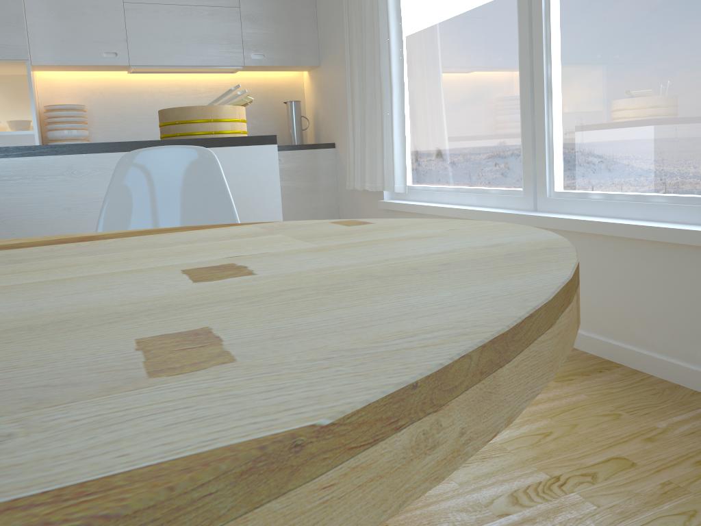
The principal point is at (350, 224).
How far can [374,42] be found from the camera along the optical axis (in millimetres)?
3677

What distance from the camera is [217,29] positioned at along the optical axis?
14.3 ft

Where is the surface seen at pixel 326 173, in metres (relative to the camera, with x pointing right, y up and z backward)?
(-0.18, 0.39, -4.59)

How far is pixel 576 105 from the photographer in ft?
8.18

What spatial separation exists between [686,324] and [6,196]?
7.85ft

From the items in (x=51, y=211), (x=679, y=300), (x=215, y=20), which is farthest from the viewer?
(x=215, y=20)

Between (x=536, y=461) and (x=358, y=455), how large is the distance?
1520 millimetres

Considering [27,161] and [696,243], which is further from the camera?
[27,161]

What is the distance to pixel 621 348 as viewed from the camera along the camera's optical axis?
2.28 meters

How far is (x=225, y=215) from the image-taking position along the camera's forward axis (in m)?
1.60

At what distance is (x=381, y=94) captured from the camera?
361 centimetres

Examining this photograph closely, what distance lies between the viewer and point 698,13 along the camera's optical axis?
198cm

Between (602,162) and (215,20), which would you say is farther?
(215,20)

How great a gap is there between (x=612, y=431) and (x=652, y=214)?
826mm

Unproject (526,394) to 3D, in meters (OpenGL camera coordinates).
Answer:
(0.12, -0.12, -0.42)

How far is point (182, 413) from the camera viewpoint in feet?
0.94

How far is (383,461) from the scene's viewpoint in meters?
0.30

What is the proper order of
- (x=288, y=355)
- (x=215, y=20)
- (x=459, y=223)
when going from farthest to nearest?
(x=215, y=20), (x=459, y=223), (x=288, y=355)

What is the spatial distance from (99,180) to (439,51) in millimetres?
1969

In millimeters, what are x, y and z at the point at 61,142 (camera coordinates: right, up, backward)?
(-1957, 560, -4109)

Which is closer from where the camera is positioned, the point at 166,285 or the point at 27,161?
the point at 166,285

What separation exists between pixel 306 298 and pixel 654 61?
208cm

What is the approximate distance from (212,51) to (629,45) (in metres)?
2.99
